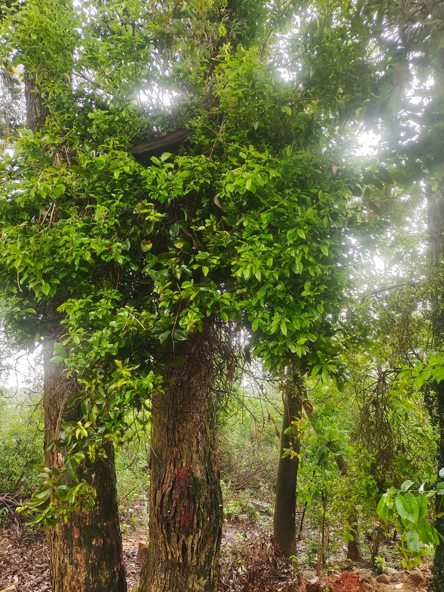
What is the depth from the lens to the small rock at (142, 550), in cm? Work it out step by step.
Edges: (143, 541), (140, 563)
True size across the view ≈ 34.0 cm
Size in pixels = √((143 - 140)² + (563 - 541)²) = 22 px
Focal length ≈ 340 px
Depth = focal length · true size / size in pixels = 340 · 34.0 / 22 = 525.5 cm
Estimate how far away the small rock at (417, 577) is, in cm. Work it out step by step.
Edges: (412, 569), (421, 583)
True size across the view ≈ 27.6 cm
Size in pixels = √((421 - 412)² + (583 - 569)²) = 17 px
Depth = focal length · true size / size in pixels = 340 · 27.6 / 17 = 552.0 cm
